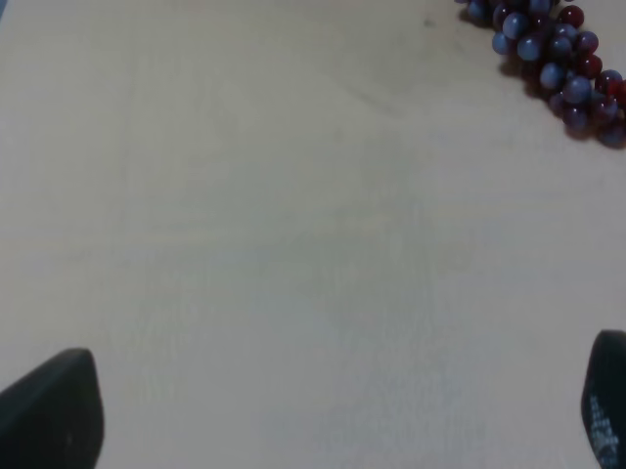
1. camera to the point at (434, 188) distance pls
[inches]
17.8 inches
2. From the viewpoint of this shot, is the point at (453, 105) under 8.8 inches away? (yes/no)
No
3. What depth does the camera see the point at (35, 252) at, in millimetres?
426 millimetres
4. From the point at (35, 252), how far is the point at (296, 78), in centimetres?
25.1 centimetres
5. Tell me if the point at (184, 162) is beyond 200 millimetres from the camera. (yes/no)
Yes
